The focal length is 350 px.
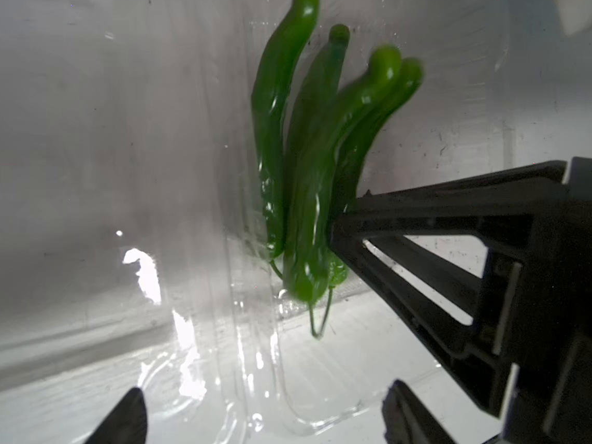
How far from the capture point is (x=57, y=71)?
122 millimetres

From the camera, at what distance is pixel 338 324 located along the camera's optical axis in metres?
0.203

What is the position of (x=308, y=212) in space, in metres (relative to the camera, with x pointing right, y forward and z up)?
(0.004, 0.151, 0.004)

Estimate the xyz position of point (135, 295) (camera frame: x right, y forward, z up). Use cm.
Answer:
(-7.0, 14.7, -3.0)

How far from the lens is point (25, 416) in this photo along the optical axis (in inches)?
5.17

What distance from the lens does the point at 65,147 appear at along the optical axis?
126 millimetres

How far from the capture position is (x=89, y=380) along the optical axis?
14.2cm

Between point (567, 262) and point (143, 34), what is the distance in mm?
158

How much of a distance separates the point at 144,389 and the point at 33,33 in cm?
14.4

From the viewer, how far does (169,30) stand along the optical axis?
0.458ft

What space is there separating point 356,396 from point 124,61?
20.6cm

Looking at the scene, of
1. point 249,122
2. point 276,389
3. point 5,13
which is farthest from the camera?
point 276,389

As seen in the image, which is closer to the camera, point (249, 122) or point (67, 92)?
point (67, 92)

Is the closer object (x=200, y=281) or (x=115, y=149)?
(x=115, y=149)

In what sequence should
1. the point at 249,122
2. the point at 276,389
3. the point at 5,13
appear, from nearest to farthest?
1. the point at 5,13
2. the point at 249,122
3. the point at 276,389

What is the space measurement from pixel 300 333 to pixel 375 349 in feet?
0.178

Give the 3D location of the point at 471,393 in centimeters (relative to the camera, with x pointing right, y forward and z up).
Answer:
(5.4, 11.8, -5.0)

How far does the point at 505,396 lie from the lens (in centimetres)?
11.9

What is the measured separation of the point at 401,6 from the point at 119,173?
0.173m

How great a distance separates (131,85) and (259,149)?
5.9cm

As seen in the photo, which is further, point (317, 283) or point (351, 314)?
point (351, 314)

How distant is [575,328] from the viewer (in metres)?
0.092

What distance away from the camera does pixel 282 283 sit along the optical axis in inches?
7.13
